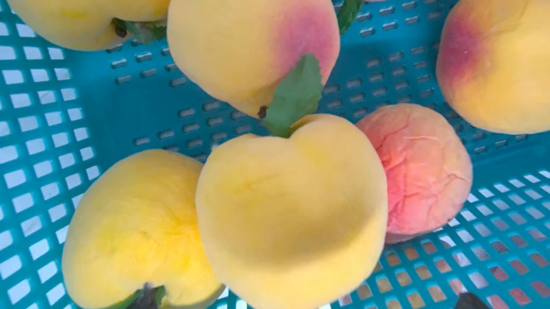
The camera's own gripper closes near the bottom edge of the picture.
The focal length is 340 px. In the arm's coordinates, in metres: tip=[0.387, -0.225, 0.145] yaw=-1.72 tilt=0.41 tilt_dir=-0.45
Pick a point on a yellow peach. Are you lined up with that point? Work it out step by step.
Yellow peach: at (289, 216)
Going straight down, the gripper lands at: (288, 274)
Offset right in the picture ≈ 0.000 m
Offset up in the picture ≈ 0.018 m
Picture right, in the arm's axes = (cos(yaw), sin(yaw)) = (cos(-1.72), sin(-1.72)) = (-0.149, -0.989)
Picture up, in the arm's axes = (-sin(yaw), cos(yaw)) = (0.989, -0.149)
Move = offset right * picture right + offset up * picture up = 0.000 * (-0.149, -0.989) + 0.018 * (0.989, -0.149) = (0.018, -0.003) m
Target = tip + move = (0.387, -0.225) + (0.018, -0.003) = (0.405, -0.228) m
Length of the move = sqrt(0.018^2 + (-0.003)^2) = 0.018 m
Lined up (within 0.02 m)? 0.018 < 0.02, so yes
